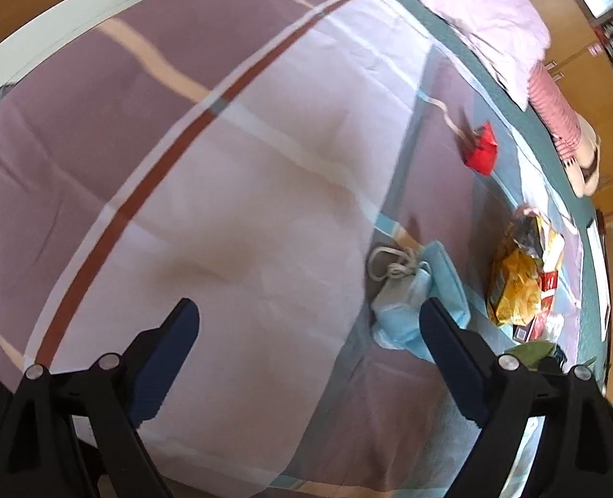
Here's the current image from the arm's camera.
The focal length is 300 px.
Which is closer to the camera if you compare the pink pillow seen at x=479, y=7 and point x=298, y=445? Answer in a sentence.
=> Point x=298, y=445 is in front.
